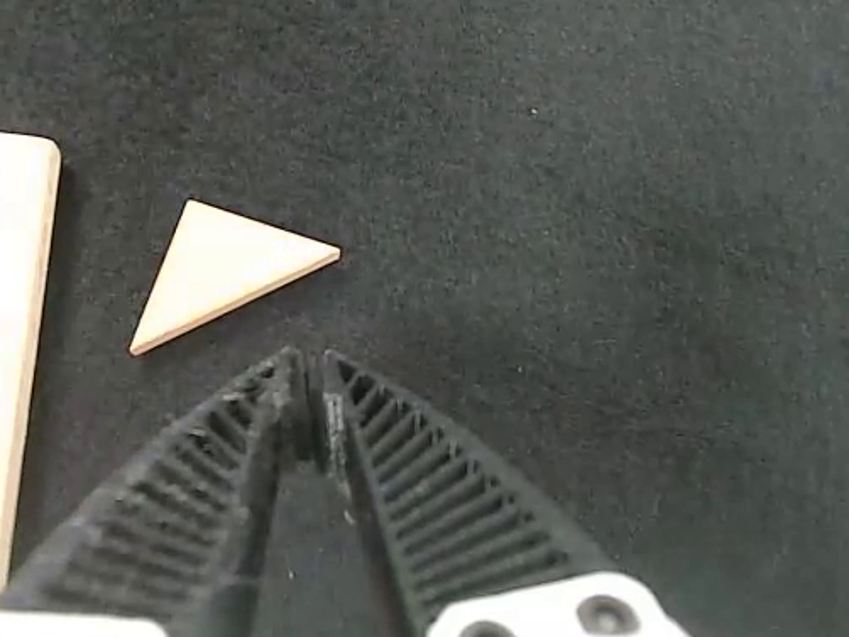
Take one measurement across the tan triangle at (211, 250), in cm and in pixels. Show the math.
True size ≈ 2.6 cm
Opposite edges: (188, 202), (238, 307)
Size in the image = sqrt((238 - 188)^2 + (307 - 202)^2) = 116 px
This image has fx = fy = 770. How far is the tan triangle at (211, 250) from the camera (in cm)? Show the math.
Depth = focal length * true size / size in the image = 770 * 2.6 / 116 = 17.3 cm
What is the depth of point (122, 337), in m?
0.165
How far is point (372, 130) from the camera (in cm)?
18.8
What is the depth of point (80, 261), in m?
0.167
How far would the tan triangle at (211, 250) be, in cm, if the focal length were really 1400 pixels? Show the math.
Depth = focal length * true size / size in the image = 1400 * 2.6 / 116 = 31.4 cm
